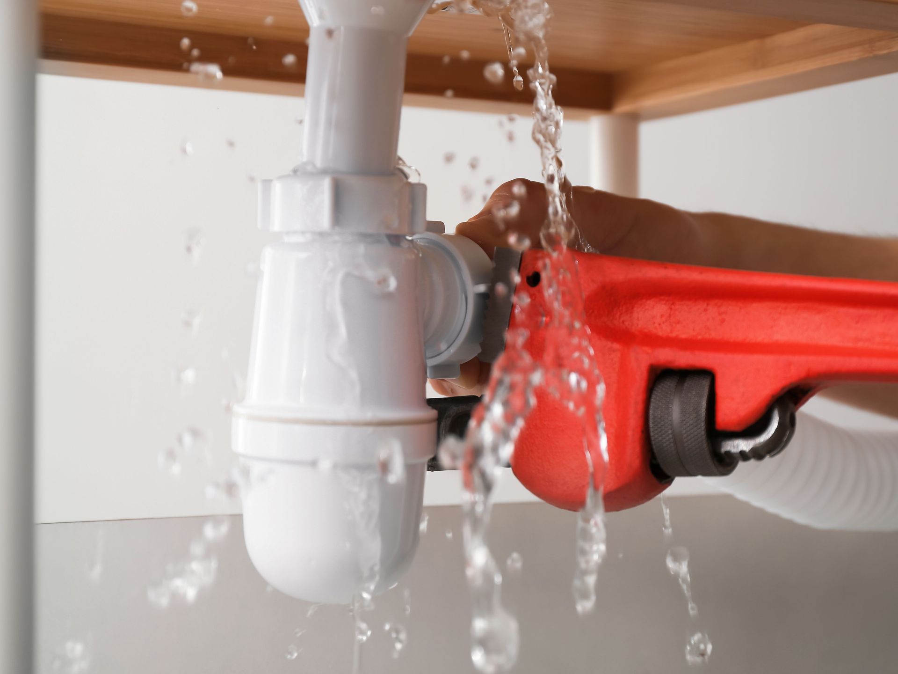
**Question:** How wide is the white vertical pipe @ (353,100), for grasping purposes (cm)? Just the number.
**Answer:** 3.2

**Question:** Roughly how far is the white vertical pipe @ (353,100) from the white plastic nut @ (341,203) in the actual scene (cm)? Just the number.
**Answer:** 3.5

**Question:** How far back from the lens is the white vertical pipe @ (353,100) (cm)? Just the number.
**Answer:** 45.3

